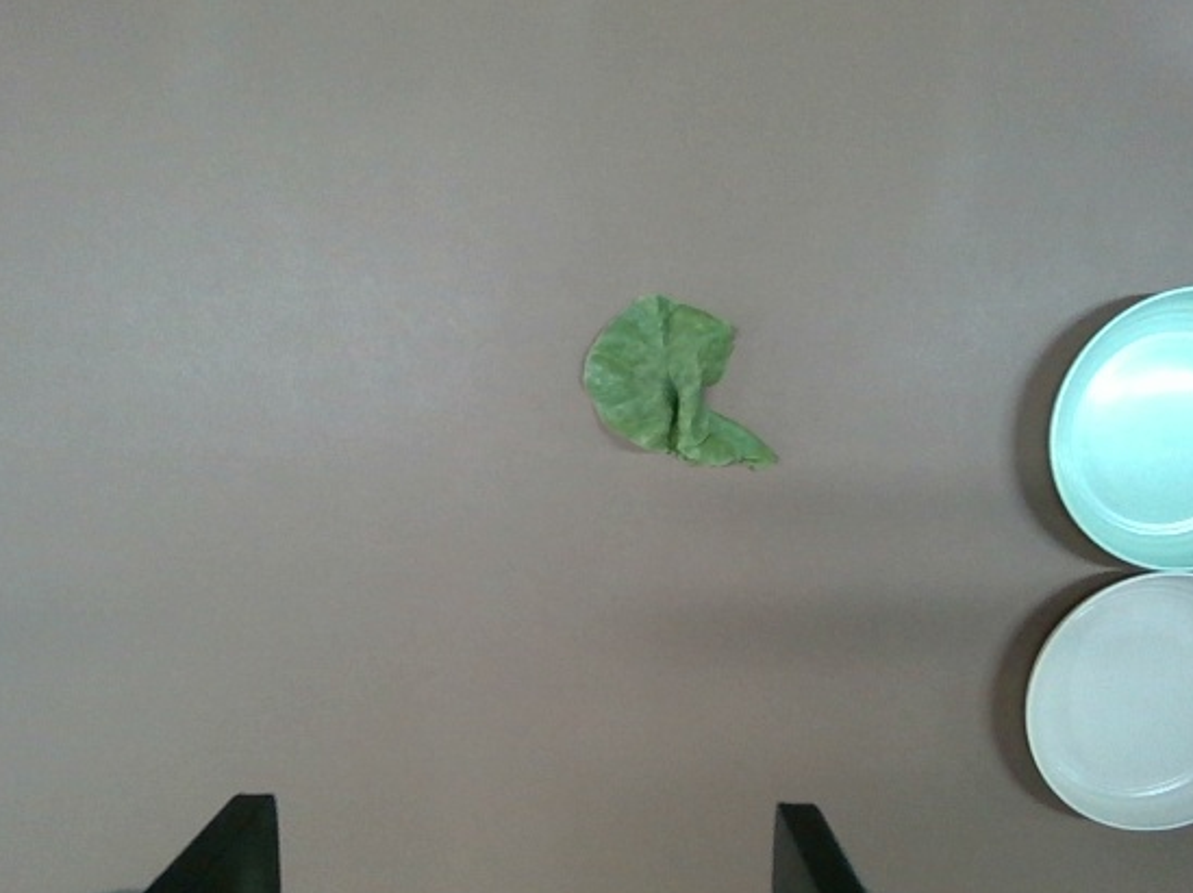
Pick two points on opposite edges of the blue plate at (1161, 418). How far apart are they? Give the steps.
True size ≈ 19.1 cm
Edges: (1159, 294), (1159, 568)
Size in the image = 568 - 294 = 274 px
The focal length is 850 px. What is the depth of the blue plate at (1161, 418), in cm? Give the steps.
Depth = focal length · true size / size in the image = 850 · 19.1 / 274 = 59.3 cm
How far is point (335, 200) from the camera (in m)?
0.579
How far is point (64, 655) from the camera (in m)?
0.625
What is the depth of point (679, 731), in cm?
63.7
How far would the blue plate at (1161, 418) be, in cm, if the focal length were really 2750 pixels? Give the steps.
Depth = focal length · true size / size in the image = 2750 · 19.1 / 274 = 191.7 cm
